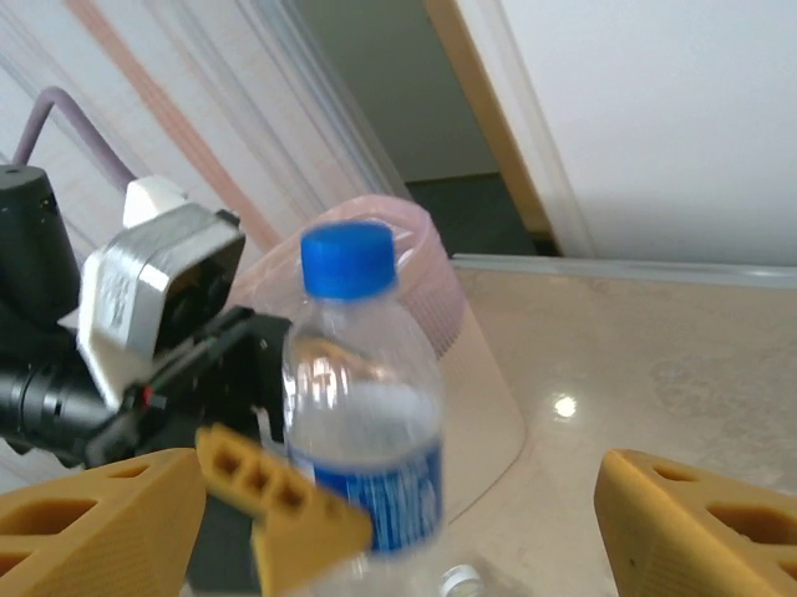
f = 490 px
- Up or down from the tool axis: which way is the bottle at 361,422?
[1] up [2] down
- 2
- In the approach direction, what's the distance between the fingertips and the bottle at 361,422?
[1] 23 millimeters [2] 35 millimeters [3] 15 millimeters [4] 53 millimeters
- 4
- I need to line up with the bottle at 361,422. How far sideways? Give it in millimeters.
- left by 12 millimeters
